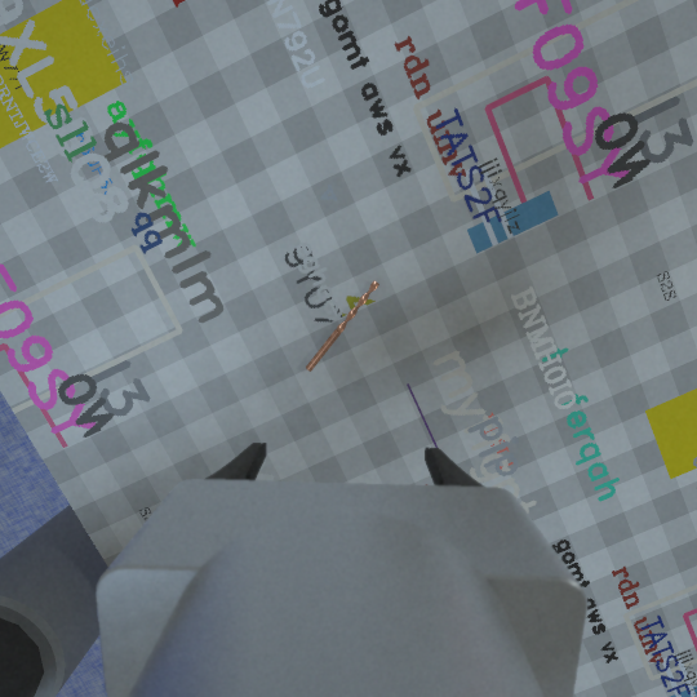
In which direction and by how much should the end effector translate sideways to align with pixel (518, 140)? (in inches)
Roughly 3.7 in right.

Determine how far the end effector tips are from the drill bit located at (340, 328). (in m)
Approximately 0.086 m.

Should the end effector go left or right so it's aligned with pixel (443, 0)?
It's right for pixel (443, 0).

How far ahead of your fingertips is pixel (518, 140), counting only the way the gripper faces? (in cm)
Roughly 8.5 cm.

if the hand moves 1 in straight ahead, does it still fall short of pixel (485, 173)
yes

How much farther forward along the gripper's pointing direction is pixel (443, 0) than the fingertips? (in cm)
Pixel (443, 0) is 8.7 cm ahead.

